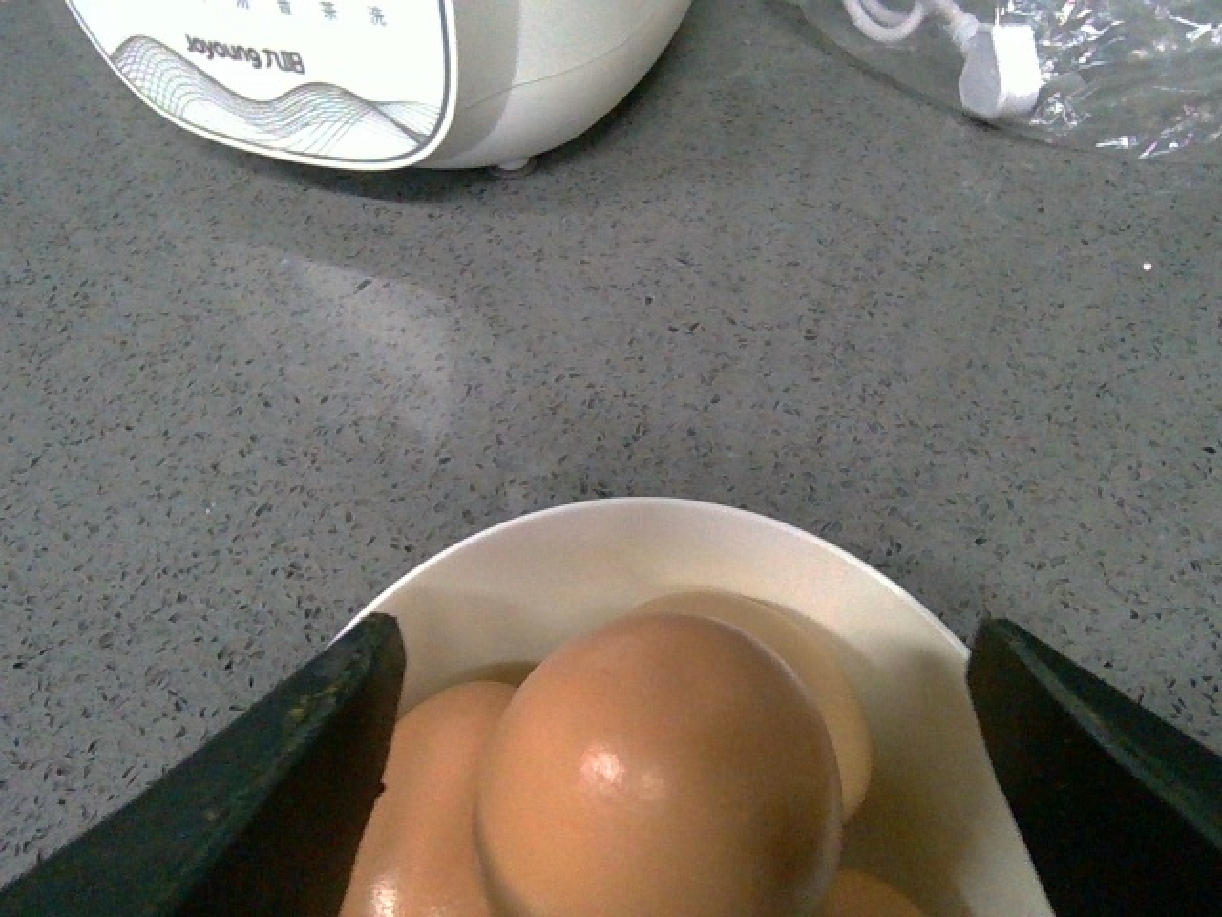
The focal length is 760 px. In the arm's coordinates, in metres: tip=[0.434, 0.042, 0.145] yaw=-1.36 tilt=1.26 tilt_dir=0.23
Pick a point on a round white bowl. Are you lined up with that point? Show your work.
Round white bowl: pixel (537, 581)
Spot straight below the gripper: (672, 807)
Error right in the image: about -0.022 m
Error up in the image: about 0.025 m
Image right, in the arm's axes = (cos(yaw), sin(yaw)) = (cos(-1.36), sin(-1.36)) = (0.209, -0.978)
Image up, in the arm's axes = (-sin(yaw), cos(yaw)) = (0.978, 0.209)
Move = error right * image right + error up * image up = -0.022 * (0.209, -0.978) + 0.025 * (0.978, 0.209) = (0.020, 0.027) m
Goal = tip + move = (0.434, 0.042) + (0.020, 0.027) = (0.454, 0.069) m
Distance to move = sqrt(0.020^2 + 0.027^2) = 0.034 m
Lined up (within 0.02 m)? 0.034 >= 0.02, so no
